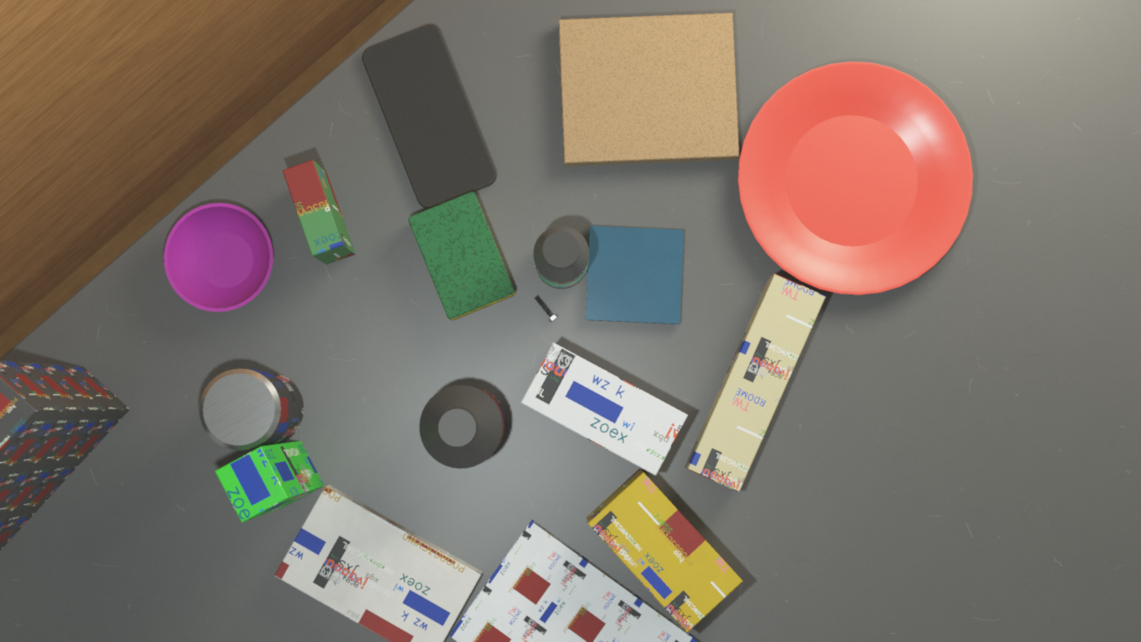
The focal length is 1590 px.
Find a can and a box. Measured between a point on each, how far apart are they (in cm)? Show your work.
Can: at (250, 409), depth ≈ 128.2 cm
Box: at (648, 90), depth ≈ 139.9 cm
Gap across the image ≈ 42.7 cm
Depth gap = 139.9 - 128.2 = 11.7 cm
Straight-line distance = sqrt(gap across the image^2 + depth gap^2) = sqrt(42.7^2 + 11.7^2) = 44.3 cm
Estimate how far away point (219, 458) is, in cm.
140.2
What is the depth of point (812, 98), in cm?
140.6
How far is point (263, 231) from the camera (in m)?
1.380
